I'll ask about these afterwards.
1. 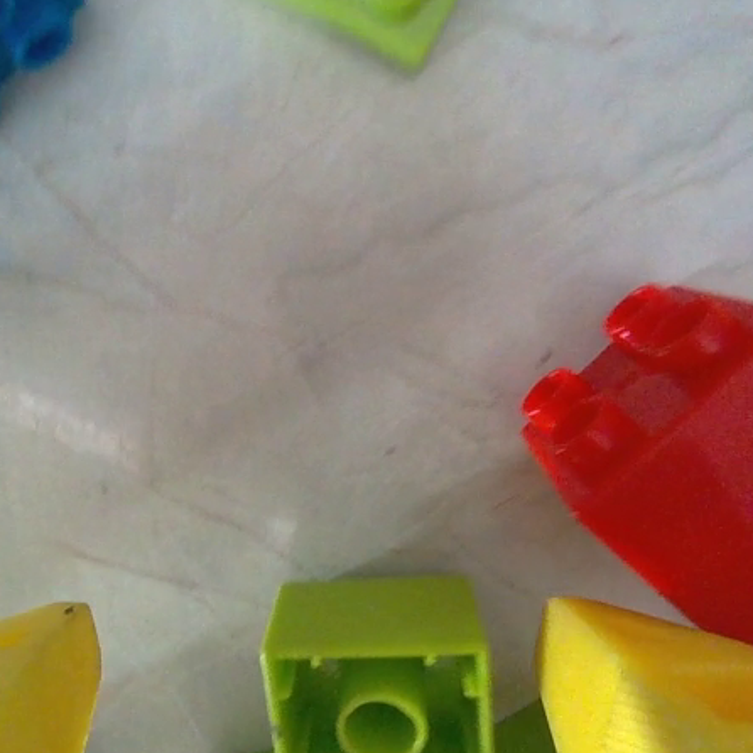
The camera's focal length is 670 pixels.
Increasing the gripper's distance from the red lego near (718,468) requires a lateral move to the left.
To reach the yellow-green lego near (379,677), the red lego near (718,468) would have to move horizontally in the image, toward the left.
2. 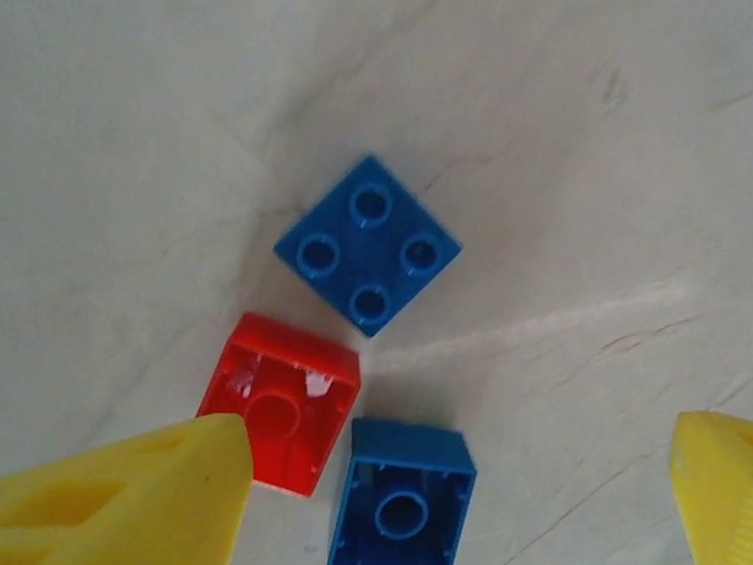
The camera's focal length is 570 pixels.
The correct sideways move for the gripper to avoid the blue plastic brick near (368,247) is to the right.
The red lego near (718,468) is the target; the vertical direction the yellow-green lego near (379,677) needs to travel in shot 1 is up.
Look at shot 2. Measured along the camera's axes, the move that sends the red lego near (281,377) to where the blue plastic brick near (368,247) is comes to 2 centimeters right, 3 centimeters up and 0 centimeters forward.
